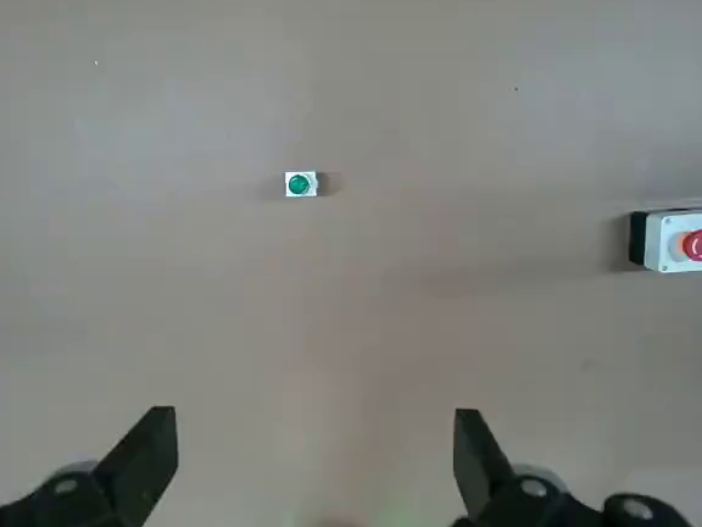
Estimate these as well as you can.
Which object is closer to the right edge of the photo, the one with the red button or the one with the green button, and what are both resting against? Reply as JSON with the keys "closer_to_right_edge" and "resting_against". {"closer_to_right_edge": "the one with the red button", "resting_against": "a plain greyish-beige surface"}
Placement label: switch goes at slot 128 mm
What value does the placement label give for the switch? 128 mm
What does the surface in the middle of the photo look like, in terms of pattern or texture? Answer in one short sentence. It is a plain, smooth greyish-beige surface with soft shadows and a few tiny specks.
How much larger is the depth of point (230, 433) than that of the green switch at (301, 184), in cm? 12.1 centimeters
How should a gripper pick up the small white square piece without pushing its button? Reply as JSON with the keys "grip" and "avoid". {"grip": "close the fingers gently on two opposite sides of the white square body", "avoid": "pressing down on the round button on top"}
